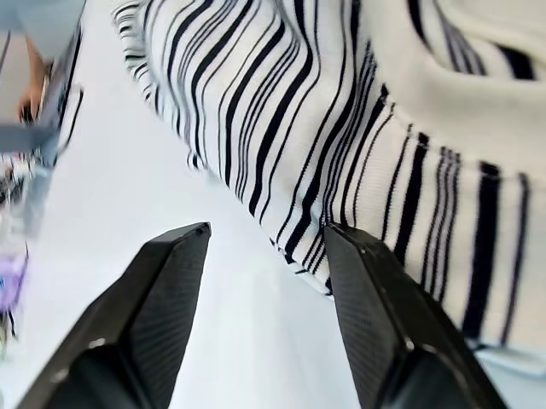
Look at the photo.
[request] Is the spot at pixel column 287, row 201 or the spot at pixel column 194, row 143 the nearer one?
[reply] spot at pixel column 287, row 201
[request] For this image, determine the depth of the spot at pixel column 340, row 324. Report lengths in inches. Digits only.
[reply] 3.2
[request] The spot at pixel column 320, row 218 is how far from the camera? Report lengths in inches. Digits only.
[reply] 3.9
